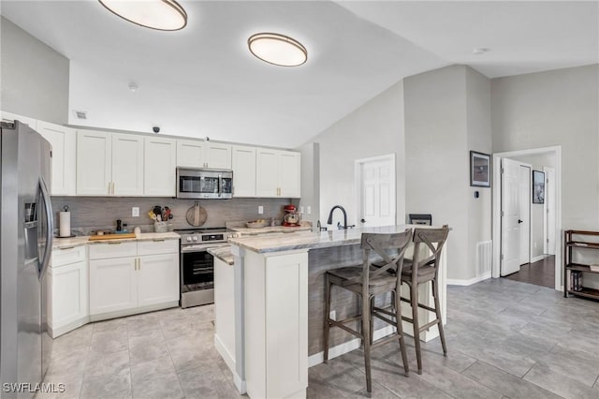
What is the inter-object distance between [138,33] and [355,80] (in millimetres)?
3112

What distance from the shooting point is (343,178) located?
20.2ft

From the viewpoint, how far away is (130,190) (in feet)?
11.4

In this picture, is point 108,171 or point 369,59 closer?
point 108,171

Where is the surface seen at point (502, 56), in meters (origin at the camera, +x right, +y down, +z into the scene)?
(2.75, -1.94, 3.83)

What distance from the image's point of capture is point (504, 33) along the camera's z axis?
3.15 m

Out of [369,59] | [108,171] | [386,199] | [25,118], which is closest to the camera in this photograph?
[25,118]

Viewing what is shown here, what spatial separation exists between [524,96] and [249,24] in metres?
4.27

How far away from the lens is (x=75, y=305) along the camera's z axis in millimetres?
2834

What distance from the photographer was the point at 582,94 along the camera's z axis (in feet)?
12.7

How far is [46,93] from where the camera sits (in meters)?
3.10

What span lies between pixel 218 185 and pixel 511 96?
4818mm

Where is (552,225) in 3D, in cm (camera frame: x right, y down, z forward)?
(572, 58, 637)

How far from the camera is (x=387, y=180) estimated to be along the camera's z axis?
17.2 ft

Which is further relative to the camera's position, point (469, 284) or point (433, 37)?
point (469, 284)

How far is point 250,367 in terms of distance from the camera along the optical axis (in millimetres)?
1846

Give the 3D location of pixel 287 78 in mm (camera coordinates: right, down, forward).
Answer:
(-182, -1882, 4375)

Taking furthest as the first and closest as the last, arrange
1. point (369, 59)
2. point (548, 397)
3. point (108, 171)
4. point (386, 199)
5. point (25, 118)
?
point (386, 199) > point (369, 59) > point (108, 171) > point (25, 118) > point (548, 397)

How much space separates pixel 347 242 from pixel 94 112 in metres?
5.15

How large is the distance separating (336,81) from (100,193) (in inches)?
146

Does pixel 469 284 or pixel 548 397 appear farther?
pixel 469 284

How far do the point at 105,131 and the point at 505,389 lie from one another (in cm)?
449

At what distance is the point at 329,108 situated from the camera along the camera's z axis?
18.7ft
